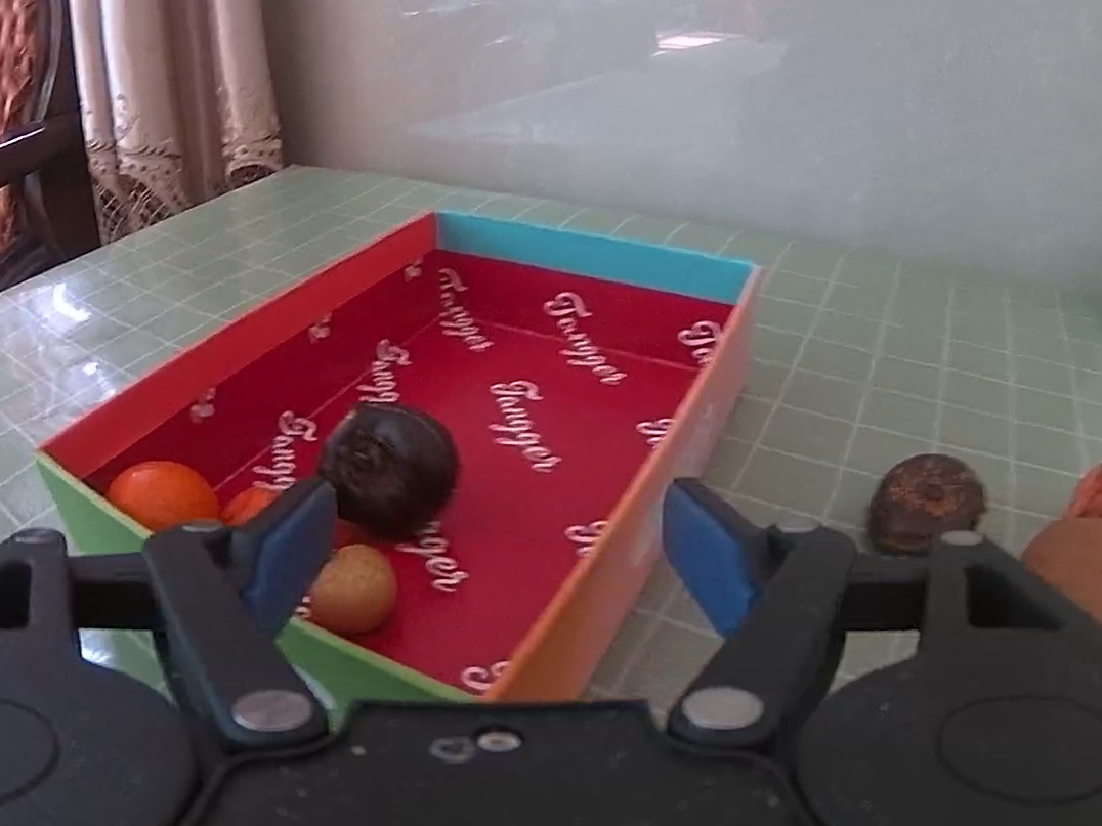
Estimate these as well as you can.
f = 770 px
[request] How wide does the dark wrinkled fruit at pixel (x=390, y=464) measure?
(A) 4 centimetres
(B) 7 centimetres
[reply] A
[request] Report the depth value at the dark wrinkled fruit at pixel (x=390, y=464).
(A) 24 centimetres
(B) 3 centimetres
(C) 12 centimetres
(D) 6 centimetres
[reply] A
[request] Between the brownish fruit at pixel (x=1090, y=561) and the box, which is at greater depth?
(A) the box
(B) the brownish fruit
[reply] A
